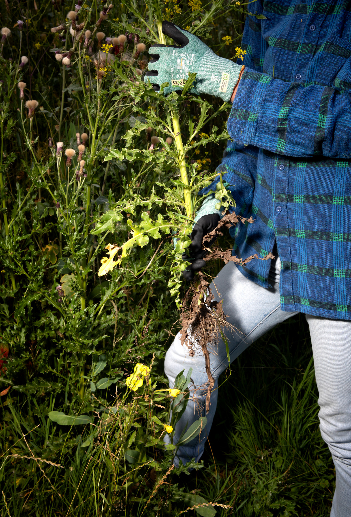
* **est. length of the plant root at [205, 302] (centimeters):** 39.4
* **line length the thistle stem at [179, 142] to the plant root at [205, 302] (centimeters):** 31.4
